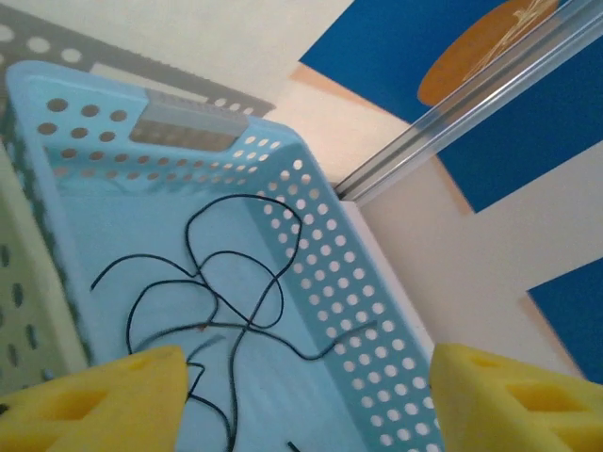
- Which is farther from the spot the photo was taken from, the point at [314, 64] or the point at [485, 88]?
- The point at [485, 88]
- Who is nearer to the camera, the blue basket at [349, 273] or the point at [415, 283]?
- The blue basket at [349, 273]
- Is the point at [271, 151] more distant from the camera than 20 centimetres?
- Yes
